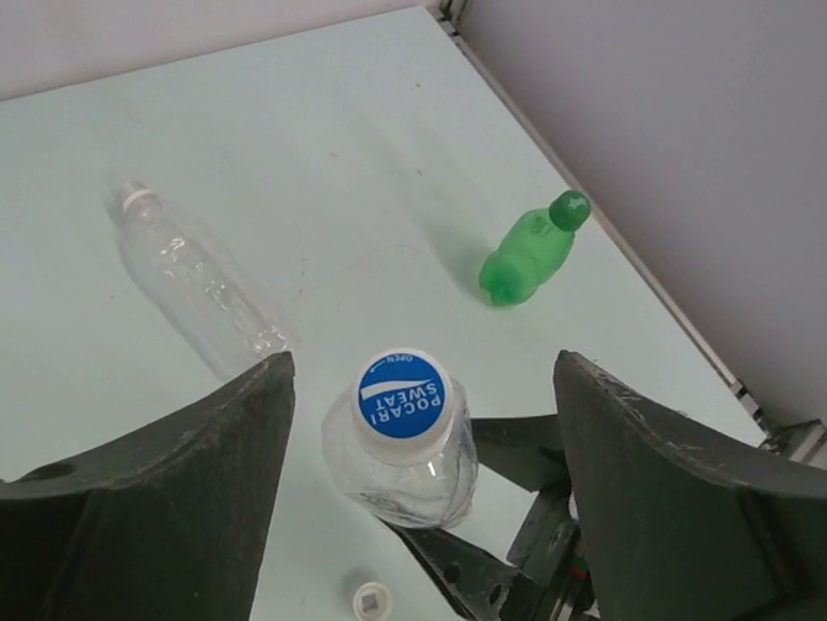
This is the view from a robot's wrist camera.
Would recording the width of the green bottle located at (537, 243) in place of the width of the green cap located at (569, 210) overestimate or underestimate the true width of the green cap located at (569, 210)?

overestimate

If the arm's fingers were set just wide enough for the green cap located at (569, 210), would they be too narrow for the green bottle located at (537, 243)?

yes

